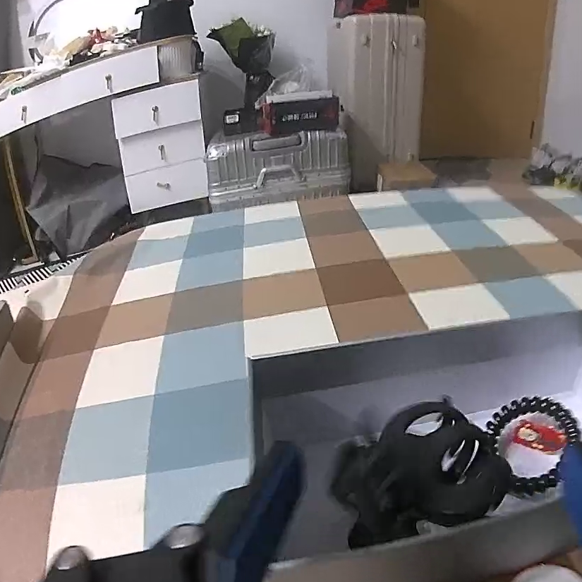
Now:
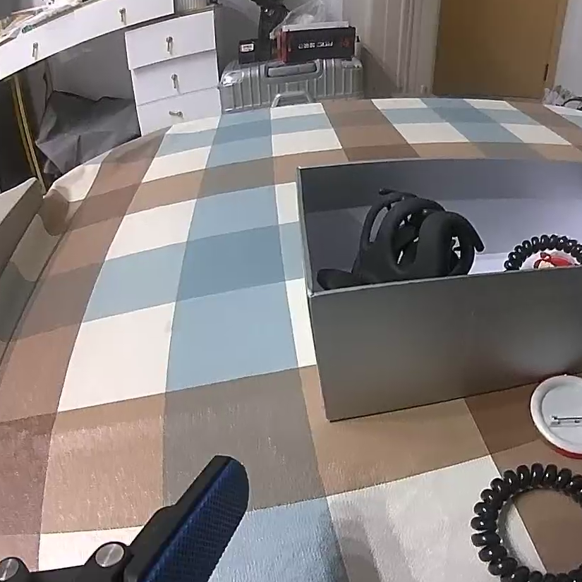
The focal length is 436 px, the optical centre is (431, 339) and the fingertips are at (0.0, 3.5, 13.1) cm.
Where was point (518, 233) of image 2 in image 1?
[499, 391]
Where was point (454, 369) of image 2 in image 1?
out of view
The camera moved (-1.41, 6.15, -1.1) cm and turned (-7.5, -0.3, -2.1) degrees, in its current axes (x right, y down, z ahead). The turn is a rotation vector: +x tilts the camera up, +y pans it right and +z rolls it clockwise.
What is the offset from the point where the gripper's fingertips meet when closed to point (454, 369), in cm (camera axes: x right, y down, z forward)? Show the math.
In image 1: out of view, so can't triangulate
Depth by eye ≈ 16.5 cm
Right of the camera = (x − centre x) × depth ÷ focal length = (454 − 431) × 16.5 ÷ 436 = 0.9 cm
Down from the camera = (y − centre y) × depth ÷ focal length = (369 − 339) × 16.5 ÷ 436 = 1.1 cm
From the fingertips = (right, down, depth) − fingertips = (0.9, 1.1, 16.5) − (0.0, 3.5, 13.1) = (0.9, -2.4, 3.4) cm
Between the fingers? no
